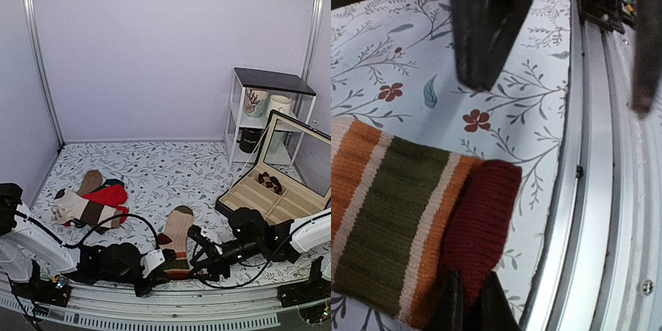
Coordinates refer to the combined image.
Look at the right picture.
shift to point the gripper at the maroon cuff at pixel x=480, y=220: Right 0.003 metres, up 0.026 metres.
viewer distance to the maroon cuff at pixel x=480, y=220: 0.093 metres.
required gripper move to reach the metal rail at pixel x=598, y=172: Right 0.084 metres, up 0.020 metres, forward 0.063 metres.
